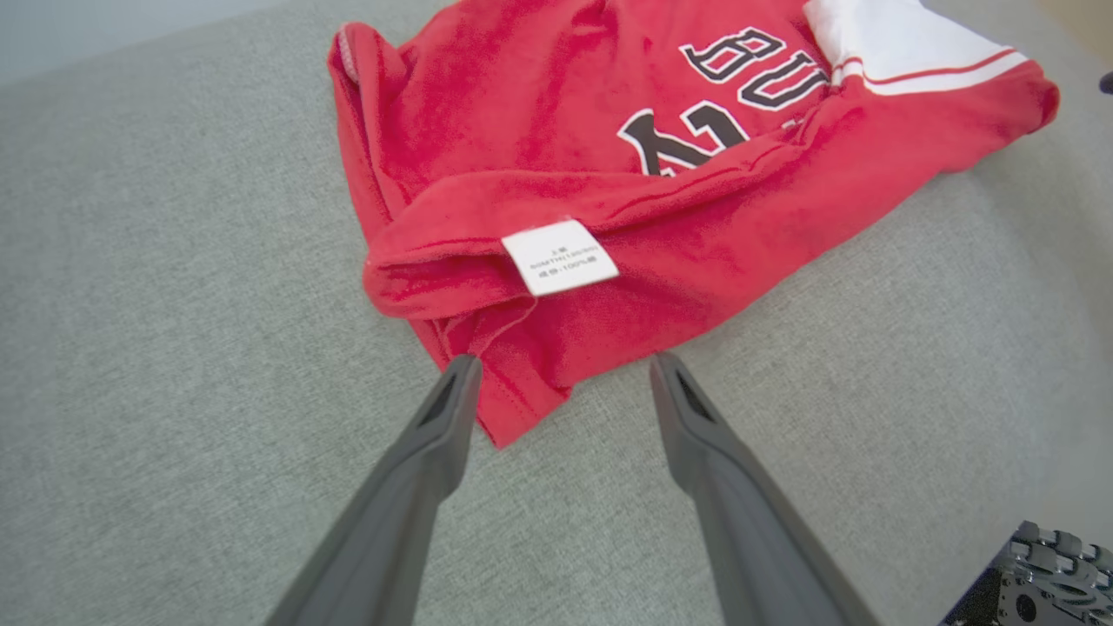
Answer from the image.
How wide does the white care label measure in millimetres? Format: JSON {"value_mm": 27}
Given the garment and the white care label, return the one closer to the camera. Format: JSON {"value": "white care label"}
